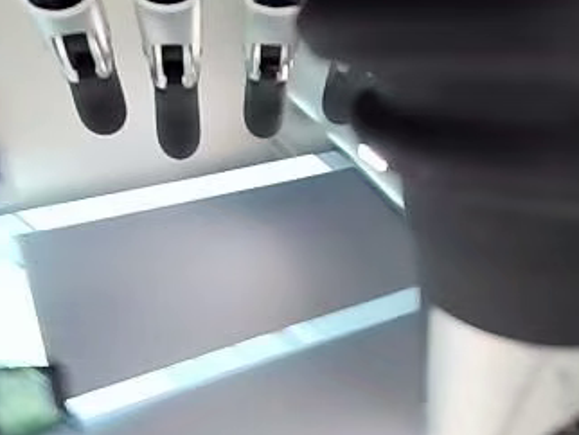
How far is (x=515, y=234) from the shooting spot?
0.068 m

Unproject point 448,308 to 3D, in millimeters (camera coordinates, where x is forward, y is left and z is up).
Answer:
(80, -23, -13)

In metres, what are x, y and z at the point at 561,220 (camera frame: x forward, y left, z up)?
(0.065, -0.031, 0.000)

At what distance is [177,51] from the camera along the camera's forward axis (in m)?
0.153

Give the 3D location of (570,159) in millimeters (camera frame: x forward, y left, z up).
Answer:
(62, -30, 6)

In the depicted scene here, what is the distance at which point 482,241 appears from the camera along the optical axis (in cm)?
7.1

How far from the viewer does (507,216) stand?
2.65 inches

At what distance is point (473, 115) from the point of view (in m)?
0.064

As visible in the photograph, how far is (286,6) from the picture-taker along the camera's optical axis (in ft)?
0.431

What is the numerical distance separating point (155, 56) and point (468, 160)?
0.374 ft

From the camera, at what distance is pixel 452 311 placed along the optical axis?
8.0 cm

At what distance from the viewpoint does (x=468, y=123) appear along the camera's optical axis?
0.211ft

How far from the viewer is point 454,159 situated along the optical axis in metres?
0.066
